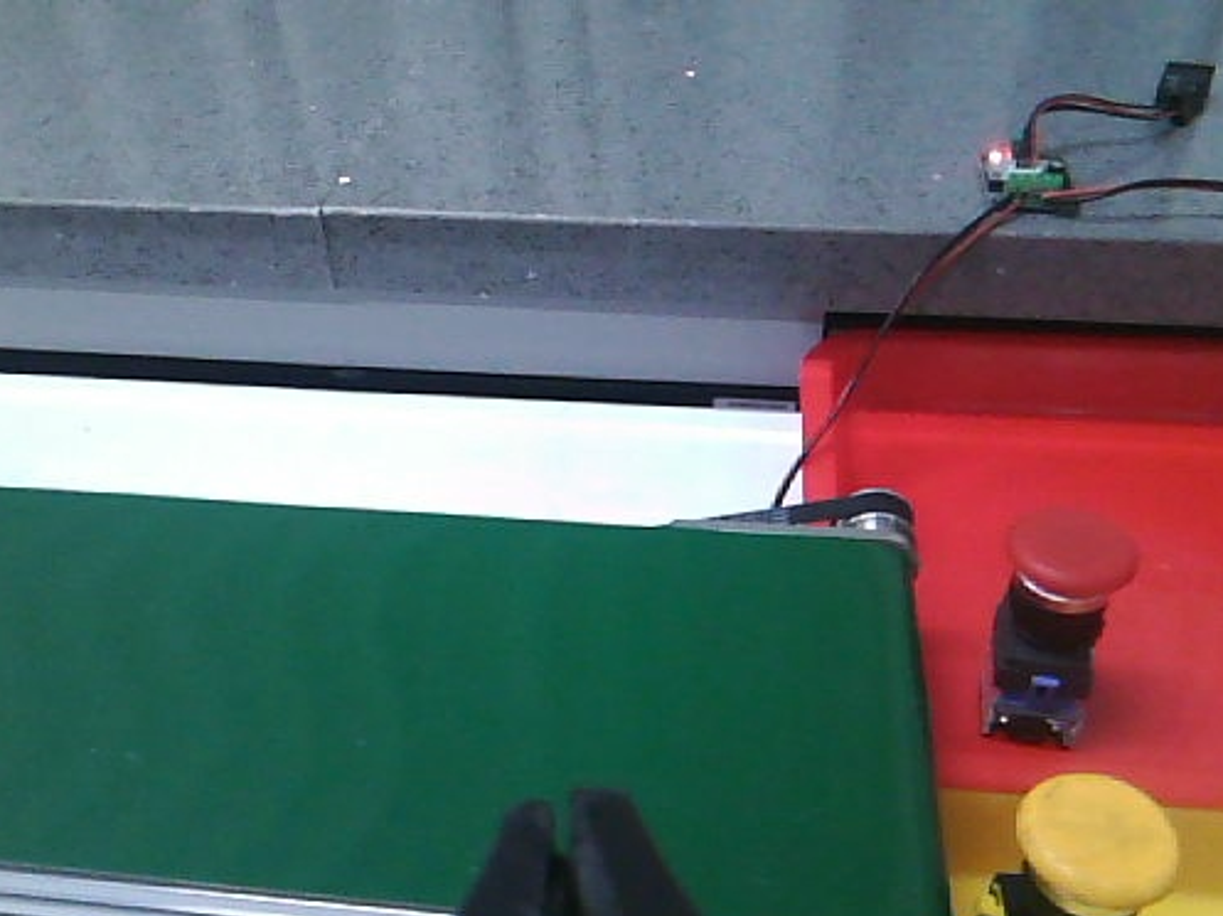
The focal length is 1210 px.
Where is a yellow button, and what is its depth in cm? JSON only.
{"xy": [1096, 838], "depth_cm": 29.6}
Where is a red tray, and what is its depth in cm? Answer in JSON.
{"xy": [1199, 441], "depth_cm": 53.1}
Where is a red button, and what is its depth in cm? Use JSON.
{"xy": [1074, 555], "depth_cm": 37.2}
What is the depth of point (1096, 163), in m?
0.53
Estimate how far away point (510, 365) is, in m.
0.58
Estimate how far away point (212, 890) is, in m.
0.31
